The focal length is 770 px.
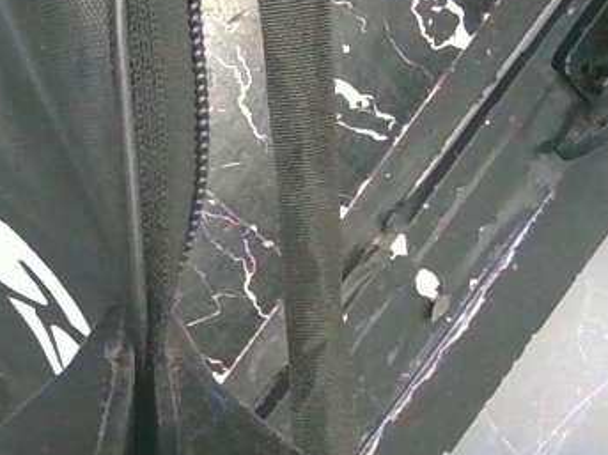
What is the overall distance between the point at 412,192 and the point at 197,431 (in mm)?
334

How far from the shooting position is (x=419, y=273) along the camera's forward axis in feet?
1.394

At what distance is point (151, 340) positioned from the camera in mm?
116

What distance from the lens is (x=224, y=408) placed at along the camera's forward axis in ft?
0.309

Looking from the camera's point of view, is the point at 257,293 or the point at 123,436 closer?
the point at 123,436

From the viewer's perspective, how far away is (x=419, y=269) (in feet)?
1.393

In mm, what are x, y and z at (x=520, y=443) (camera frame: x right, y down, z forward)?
(127, 131, 493)

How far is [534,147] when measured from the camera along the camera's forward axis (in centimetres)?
44.3

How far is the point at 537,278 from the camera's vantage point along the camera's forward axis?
46.6 centimetres

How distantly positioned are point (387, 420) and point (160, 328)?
0.336 meters

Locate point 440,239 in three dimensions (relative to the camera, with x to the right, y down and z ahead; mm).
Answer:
(69, 7, 427)

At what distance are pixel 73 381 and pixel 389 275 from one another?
0.325 m

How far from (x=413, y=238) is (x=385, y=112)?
0.071 m

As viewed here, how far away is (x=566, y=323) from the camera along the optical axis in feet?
1.599

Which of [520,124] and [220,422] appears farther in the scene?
[520,124]

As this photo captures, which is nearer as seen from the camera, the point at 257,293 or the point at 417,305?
the point at 257,293

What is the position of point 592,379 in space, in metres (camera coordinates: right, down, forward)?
(0.173, 0.094, 0.513)

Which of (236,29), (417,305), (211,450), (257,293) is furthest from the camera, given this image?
(417,305)

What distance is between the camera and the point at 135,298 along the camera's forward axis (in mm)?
116

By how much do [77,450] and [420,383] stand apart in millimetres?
377

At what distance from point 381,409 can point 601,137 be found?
0.192 m

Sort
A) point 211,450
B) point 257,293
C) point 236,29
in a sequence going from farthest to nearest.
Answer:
point 257,293, point 236,29, point 211,450

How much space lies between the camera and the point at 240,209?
35.8cm
